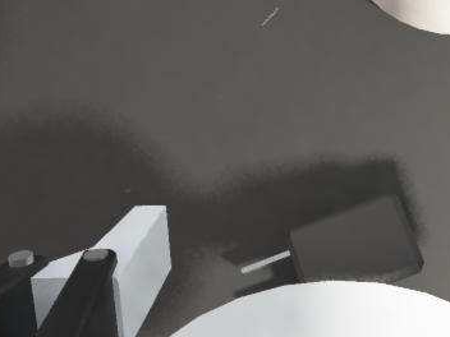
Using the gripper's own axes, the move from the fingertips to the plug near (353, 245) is 7 mm to the right, 14 mm down and 24 mm forward.
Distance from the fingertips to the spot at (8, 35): 160 mm.
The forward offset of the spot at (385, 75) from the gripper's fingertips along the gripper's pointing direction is 69 mm.
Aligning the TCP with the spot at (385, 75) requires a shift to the right.
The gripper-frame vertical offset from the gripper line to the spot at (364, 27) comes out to 45 mm up.
